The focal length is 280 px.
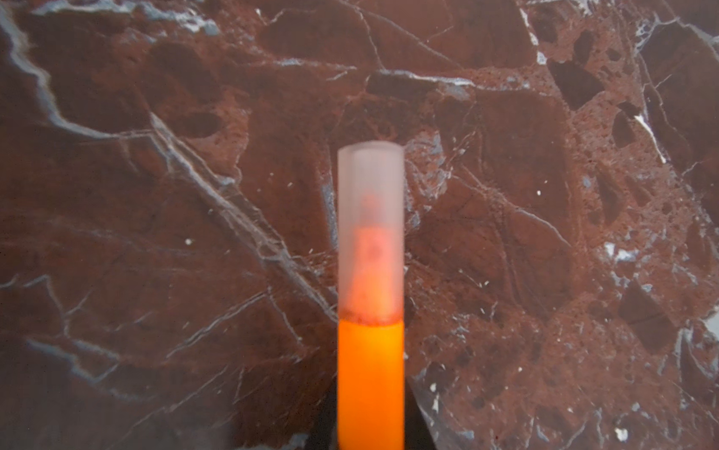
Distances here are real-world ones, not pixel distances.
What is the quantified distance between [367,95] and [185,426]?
4.87 inches

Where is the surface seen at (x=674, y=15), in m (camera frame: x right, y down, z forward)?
(0.178, -0.110, 0.155)

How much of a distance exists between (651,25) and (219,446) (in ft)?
0.886

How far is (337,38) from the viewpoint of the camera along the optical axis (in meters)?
0.117

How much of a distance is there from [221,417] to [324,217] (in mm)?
69

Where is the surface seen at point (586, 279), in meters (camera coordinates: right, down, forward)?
(0.100, 0.023, 0.121)

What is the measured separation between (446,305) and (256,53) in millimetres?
115

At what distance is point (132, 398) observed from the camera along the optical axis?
0.089m

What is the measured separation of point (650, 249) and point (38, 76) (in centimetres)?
25.0

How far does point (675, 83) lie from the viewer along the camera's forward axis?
14.8 centimetres

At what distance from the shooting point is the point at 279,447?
0.304 feet

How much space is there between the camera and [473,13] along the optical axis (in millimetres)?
131

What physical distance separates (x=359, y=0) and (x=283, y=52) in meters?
0.040

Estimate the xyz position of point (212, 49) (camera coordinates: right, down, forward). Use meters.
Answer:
(-0.053, -0.060, 0.108)

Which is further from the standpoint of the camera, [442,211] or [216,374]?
[442,211]

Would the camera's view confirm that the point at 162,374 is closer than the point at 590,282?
Yes

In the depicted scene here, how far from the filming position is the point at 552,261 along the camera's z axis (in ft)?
0.393

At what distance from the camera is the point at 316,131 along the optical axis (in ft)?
0.361

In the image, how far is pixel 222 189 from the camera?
0.333 ft

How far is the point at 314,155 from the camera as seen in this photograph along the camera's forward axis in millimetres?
109
